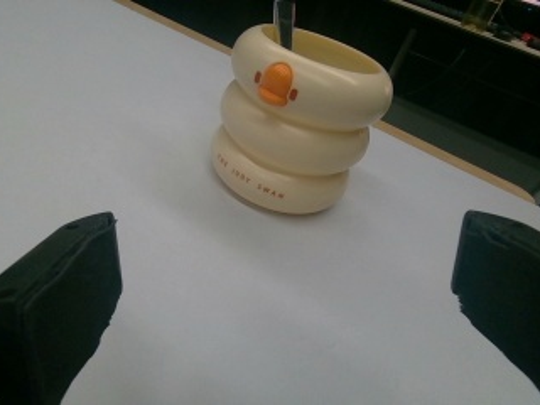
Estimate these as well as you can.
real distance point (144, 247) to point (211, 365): 7.3cm
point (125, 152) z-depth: 25.5cm
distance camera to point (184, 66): 42.0cm
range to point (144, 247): 19.3cm
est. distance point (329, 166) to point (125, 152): 14.2cm
